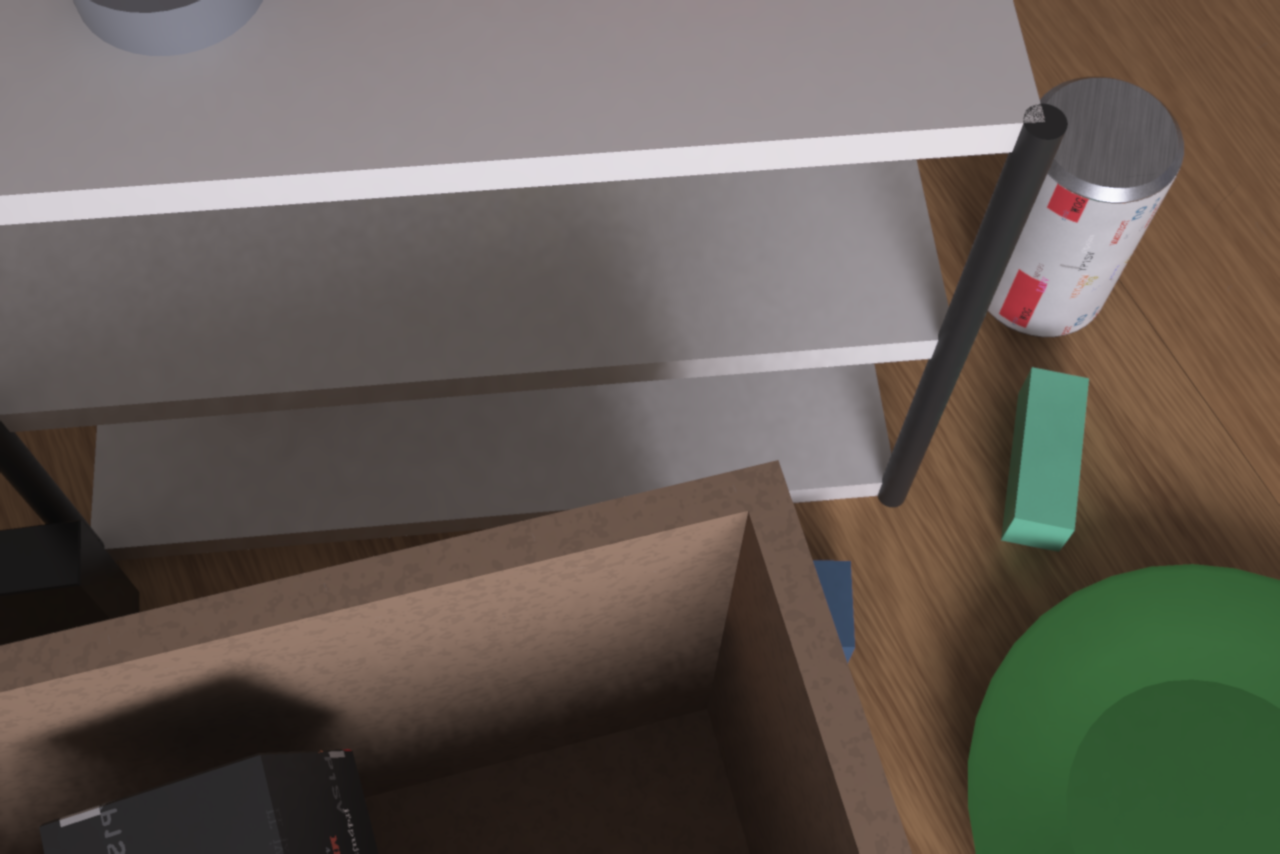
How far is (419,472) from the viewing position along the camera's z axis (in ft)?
2.25

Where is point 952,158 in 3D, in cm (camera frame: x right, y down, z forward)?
(16.2, -13.9, 78.6)

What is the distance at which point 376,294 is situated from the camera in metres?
0.57

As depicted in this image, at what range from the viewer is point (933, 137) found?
0.46 metres

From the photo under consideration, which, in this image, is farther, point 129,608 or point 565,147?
point 129,608

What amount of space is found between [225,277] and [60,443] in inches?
7.16

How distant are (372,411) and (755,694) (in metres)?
0.26

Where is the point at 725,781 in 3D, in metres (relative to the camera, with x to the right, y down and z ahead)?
(0.036, 0.149, 0.638)

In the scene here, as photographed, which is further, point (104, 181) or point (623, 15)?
point (623, 15)

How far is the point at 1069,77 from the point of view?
1.60 meters

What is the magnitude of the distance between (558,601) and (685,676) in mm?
130

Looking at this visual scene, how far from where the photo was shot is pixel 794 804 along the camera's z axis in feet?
1.62

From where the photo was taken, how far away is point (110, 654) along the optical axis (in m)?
0.43

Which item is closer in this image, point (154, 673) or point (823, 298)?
point (154, 673)

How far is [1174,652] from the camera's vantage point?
0.66 m

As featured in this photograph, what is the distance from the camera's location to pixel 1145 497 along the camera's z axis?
2.306 ft

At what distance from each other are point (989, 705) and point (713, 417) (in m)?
0.18
